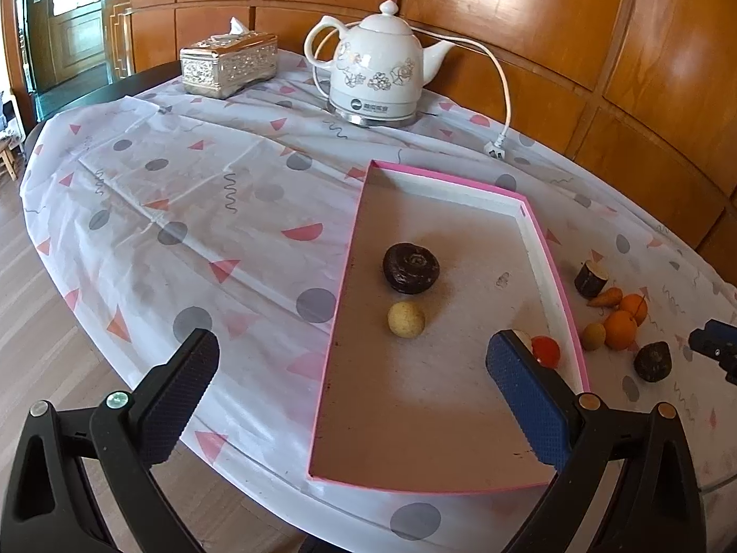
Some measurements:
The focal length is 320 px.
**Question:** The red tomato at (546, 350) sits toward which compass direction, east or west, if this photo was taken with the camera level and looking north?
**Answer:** East

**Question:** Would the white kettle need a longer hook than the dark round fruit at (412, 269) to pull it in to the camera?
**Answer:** Yes

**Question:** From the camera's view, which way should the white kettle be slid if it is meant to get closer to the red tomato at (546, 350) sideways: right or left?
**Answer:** Right

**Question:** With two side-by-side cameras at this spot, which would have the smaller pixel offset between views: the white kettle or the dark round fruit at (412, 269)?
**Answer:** The white kettle

